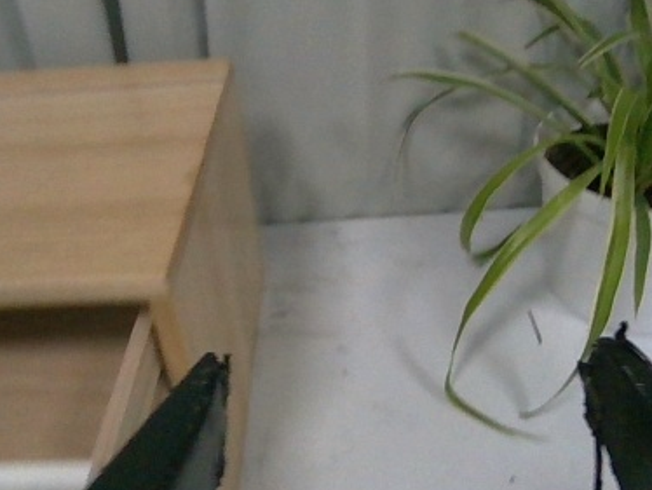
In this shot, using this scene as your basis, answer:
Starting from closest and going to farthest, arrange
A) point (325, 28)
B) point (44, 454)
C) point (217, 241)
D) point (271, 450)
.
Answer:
point (44, 454), point (217, 241), point (271, 450), point (325, 28)

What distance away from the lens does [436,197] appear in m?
0.678

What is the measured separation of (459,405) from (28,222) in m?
0.317

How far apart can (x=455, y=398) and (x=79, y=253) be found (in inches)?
11.74

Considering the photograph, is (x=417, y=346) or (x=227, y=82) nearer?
(x=227, y=82)

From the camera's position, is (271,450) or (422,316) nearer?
(271,450)

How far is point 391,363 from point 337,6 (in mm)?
286

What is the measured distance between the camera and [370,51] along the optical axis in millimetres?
571

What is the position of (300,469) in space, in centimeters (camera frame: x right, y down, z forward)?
(-1.7, 15.1, 47.6)

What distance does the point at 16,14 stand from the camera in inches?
21.19

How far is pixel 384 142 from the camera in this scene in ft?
2.072

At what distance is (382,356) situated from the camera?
555mm

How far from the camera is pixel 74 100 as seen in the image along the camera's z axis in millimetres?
479

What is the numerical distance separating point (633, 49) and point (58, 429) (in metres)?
0.488

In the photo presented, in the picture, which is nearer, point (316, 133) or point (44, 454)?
point (44, 454)

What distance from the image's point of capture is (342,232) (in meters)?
0.687

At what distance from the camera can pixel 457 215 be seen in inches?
27.29

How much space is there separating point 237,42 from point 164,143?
18.1cm

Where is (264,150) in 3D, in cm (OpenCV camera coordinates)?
(-5.7, -8.7, 63.4)

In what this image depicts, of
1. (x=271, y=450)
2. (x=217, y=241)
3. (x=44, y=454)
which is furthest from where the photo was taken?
(x=271, y=450)

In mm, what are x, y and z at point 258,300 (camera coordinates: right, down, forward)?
(-56, 46, 586)

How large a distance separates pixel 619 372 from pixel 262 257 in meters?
0.537

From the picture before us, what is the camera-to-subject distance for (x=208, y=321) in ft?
1.267
